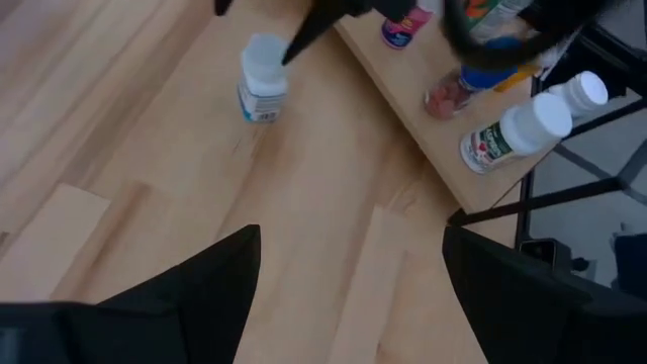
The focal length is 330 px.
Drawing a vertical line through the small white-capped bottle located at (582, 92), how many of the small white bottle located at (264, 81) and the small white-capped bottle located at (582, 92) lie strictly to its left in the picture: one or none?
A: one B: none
A

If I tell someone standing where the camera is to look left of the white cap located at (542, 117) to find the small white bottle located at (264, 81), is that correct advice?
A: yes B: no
A

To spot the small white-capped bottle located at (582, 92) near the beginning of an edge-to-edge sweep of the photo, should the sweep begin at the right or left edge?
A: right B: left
A

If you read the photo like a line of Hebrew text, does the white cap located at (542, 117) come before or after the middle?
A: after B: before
B

